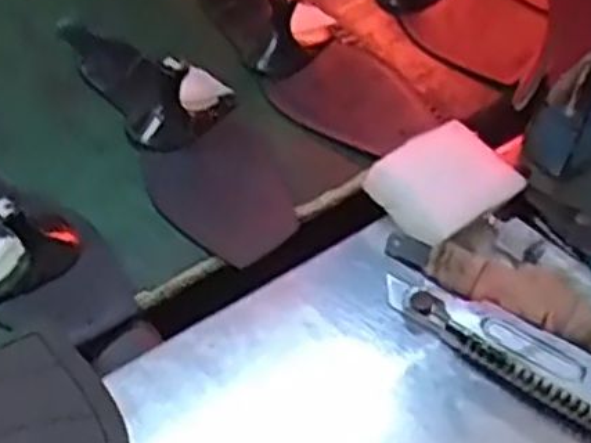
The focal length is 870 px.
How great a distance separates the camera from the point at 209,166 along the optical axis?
561mm

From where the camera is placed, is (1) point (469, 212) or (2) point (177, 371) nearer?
(2) point (177, 371)

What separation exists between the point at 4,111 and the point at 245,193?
6.70 inches

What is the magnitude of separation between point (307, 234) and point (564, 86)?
0.541 ft

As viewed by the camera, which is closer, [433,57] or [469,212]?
[469,212]

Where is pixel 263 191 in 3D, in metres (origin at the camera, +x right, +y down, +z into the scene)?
(-0.020, -0.019, 0.553)

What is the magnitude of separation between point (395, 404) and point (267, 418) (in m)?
0.065

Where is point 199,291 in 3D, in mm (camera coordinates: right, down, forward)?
(-55, 40, 502)

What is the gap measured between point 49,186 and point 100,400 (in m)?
0.240

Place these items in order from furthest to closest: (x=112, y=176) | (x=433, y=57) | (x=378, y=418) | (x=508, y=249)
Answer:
(x=433, y=57) > (x=112, y=176) > (x=508, y=249) > (x=378, y=418)

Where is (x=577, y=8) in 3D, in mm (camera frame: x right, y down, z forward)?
(160, -121, 502)

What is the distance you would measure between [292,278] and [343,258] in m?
0.033

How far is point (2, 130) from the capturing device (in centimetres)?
55.8

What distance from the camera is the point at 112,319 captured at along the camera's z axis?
0.474 m

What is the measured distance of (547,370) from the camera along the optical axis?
433 millimetres

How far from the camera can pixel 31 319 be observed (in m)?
0.471

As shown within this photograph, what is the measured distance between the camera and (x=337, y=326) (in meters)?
0.471

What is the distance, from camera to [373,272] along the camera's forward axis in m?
0.492

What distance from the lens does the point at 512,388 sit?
44.3 centimetres

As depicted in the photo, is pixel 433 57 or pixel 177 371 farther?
pixel 433 57

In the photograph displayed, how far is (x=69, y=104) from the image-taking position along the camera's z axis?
1.904 feet

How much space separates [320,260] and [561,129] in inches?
6.58

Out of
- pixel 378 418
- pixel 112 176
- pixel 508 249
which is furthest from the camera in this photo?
pixel 112 176
